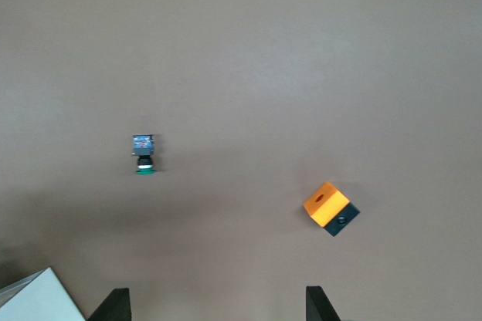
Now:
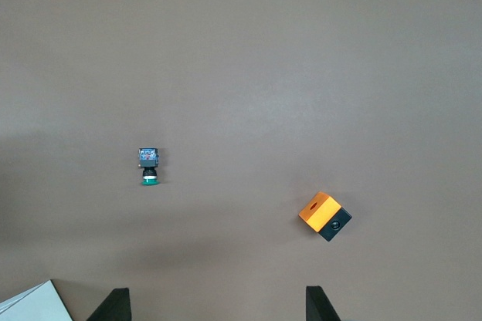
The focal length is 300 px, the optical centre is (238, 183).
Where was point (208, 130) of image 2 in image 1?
[206, 114]
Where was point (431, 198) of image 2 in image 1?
[446, 189]
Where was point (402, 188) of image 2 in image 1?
[416, 178]
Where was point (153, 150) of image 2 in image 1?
[147, 137]
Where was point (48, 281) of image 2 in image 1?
[47, 268]
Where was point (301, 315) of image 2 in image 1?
[302, 302]
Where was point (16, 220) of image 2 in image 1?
[10, 208]
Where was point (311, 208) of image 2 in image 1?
[317, 200]
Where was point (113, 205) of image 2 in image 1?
[109, 194]
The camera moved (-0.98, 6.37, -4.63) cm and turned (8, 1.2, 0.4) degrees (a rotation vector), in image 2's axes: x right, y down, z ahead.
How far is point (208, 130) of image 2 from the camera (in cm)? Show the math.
Match in image 1: (206, 114)
Lens distortion: small
Without the rotation = (206, 114) rotated by (-8, -1.2, -0.4) degrees = (200, 157)
Parallax in y = 157 - 130 = 27 px
Pixels from centre = 157 - 183 = -26 px
Depth = (focal length * move down - pixels from centre * move ahead) / parallax = (300 * 6.37 - (-26) * (-4.63)) / 27 = (1911 - 120.38) / 27 = 1790.62 / 27 = 66.3 cm
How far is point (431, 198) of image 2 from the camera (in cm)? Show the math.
Match in image 1: (446, 189)
Lens distortion: small
Without the rotation = (446, 189) rotated by (-8, -1.2, -0.4) degrees = (439, 229)
Parallax in y = 229 - 198 = 31 px
Pixels from centre = 229 - 183 = 46 px
Depth = (focal length * move down - pixels from centre * move ahead) / parallax = (300 * 6.37 - 46 * (-4.63)) / 31 = (1911 - (-212.98)) / 31 = 2123.98 / 31 = 68.5 cm
